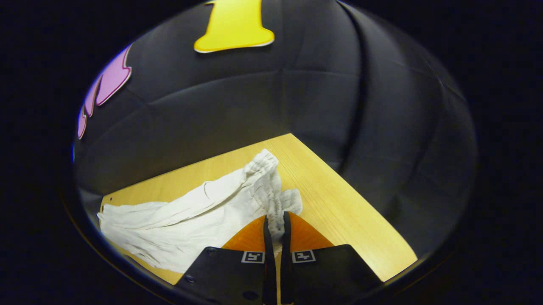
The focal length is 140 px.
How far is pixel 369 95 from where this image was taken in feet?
0.980

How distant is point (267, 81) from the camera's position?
289 mm

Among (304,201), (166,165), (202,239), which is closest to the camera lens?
(202,239)

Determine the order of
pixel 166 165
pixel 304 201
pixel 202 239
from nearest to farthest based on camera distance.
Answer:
1. pixel 202 239
2. pixel 304 201
3. pixel 166 165

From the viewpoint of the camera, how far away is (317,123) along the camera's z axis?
16.65 inches

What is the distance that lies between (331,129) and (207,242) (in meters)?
0.496

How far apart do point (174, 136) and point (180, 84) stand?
158 millimetres

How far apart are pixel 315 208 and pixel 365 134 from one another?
0.331 m

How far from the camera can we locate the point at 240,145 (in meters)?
0.404

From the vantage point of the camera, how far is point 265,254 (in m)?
0.063

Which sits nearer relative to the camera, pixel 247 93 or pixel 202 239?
pixel 202 239

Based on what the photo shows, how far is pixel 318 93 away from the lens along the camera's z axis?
1.148ft

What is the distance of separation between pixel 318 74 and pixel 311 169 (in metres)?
0.299

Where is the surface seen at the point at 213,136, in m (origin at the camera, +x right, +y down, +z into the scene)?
(-0.161, -0.060, 0.345)

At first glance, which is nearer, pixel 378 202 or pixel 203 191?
pixel 203 191

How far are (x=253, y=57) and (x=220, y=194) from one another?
332 millimetres

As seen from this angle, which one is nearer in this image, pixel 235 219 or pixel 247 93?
pixel 235 219

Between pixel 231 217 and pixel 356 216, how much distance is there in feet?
0.701

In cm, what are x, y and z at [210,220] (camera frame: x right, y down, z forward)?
(-10.2, 12.1, 18.2)

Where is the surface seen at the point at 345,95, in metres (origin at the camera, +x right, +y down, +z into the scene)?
(0.241, -0.224, 0.360)

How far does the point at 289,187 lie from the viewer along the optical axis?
259 mm

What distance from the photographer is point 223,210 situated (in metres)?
0.198

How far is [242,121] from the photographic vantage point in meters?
0.347
